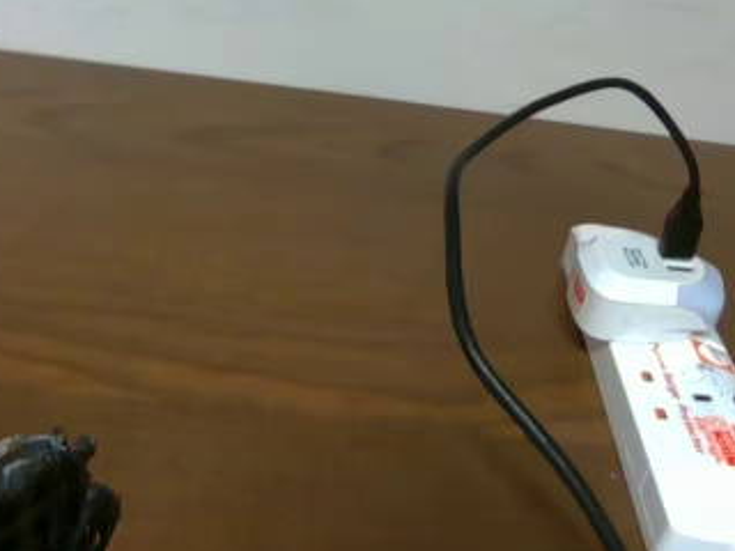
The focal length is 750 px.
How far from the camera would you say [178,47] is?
598 mm

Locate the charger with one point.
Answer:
(453, 235)

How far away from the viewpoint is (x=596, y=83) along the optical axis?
0.586m

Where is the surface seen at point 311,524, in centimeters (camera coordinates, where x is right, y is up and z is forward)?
(-1.9, -9.0, 28.0)

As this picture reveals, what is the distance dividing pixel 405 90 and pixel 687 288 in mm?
336

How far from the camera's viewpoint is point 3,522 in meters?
0.083

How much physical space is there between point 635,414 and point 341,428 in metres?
0.123

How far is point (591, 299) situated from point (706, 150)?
0.328 m

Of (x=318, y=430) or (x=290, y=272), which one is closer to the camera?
(x=318, y=430)

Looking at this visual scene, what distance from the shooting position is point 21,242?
1.324ft

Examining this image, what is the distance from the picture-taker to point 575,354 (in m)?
0.368

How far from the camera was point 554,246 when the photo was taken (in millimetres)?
446

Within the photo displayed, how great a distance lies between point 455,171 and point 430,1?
158 mm

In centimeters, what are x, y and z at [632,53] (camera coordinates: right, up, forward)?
(21.5, 17.9, 57.3)

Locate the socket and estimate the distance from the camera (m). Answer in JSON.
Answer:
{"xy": [692, 435], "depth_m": 0.297}

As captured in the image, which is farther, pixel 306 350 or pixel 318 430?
pixel 306 350

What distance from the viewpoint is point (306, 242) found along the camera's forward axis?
1.403 ft

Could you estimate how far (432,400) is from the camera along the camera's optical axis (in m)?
0.334

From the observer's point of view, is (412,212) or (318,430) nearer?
(318,430)
